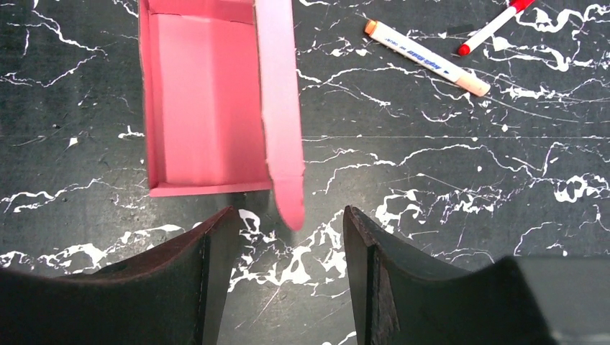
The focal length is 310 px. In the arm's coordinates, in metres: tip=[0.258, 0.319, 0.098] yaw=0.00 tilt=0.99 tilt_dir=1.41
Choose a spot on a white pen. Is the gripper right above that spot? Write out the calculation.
White pen: pixel (380, 31)
Going straight down, the gripper lands at: (266, 210)
Offset right in the image ≈ 0.088 m
Offset up in the image ≈ 0.141 m
Image right, in the arm's axes = (cos(yaw), sin(yaw)) = (cos(0.00), sin(0.00)) = (1.000, 0.000)
Image up, in the arm's axes = (-sin(yaw), cos(yaw)) = (0.000, 1.000)
Move = offset right * image right + offset up * image up = 0.088 * (1.000, 0.000) + 0.141 * (0.000, 1.000) = (0.088, 0.141) m
Target = tip + move = (0.258, 0.319) + (0.088, 0.141) = (0.346, 0.460) m
Length of the move = sqrt(0.088^2 + 0.141^2) = 0.166 m
Lined up (within 0.02 m)? 0.166 >= 0.02, so no
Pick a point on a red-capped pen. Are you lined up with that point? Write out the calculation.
Red-capped pen: pixel (485, 32)
Going straight down, the gripper lands at: (266, 210)
Offset right in the image ≈ 0.195 m
Offset up in the image ≈ 0.158 m
Image right, in the arm's axes = (cos(yaw), sin(yaw)) = (cos(0.00), sin(0.00)) = (1.000, 0.000)
Image up, in the arm's axes = (-sin(yaw), cos(yaw)) = (0.000, 1.000)
Move = offset right * image right + offset up * image up = 0.195 * (1.000, 0.000) + 0.158 * (0.000, 1.000) = (0.195, 0.158) m
Target = tip + move = (0.258, 0.319) + (0.195, 0.158) = (0.453, 0.477) m
Length of the move = sqrt(0.195^2 + 0.158^2) = 0.251 m
Lined up (within 0.02 m)? 0.251 >= 0.02, so no
